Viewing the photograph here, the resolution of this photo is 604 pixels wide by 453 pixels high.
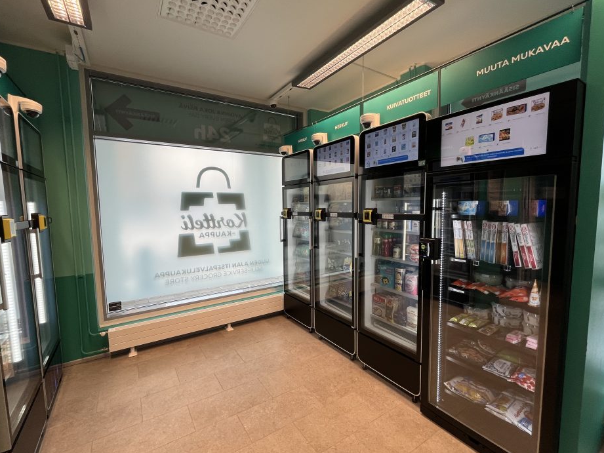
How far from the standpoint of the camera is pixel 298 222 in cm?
413

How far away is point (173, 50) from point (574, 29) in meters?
3.21

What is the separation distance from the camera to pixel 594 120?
4.81 feet

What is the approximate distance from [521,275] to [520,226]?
14.9 inches

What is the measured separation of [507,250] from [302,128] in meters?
3.02

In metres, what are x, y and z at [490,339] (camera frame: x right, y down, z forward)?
(1.37, 0.83, 2.01)

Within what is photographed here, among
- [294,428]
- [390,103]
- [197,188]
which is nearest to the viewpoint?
[294,428]

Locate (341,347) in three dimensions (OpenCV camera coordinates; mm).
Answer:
(449, 1393, 3125)

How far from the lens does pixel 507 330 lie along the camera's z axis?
195cm

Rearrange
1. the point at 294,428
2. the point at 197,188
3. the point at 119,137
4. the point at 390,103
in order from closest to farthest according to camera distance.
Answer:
the point at 294,428, the point at 390,103, the point at 119,137, the point at 197,188

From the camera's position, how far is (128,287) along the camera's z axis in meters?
3.31

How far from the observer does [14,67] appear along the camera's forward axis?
263 centimetres

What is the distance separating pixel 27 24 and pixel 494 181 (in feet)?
13.5

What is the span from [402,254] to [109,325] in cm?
342

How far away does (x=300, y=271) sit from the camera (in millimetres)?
4189

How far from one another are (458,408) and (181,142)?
402 cm

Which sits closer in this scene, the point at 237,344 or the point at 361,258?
the point at 361,258

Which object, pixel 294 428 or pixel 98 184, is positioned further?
pixel 98 184

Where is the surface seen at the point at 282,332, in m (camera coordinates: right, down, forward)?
(-0.28, 1.46, 3.73)

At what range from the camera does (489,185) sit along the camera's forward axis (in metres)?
2.00

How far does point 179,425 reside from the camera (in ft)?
7.04

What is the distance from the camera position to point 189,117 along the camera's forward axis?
3.65 meters
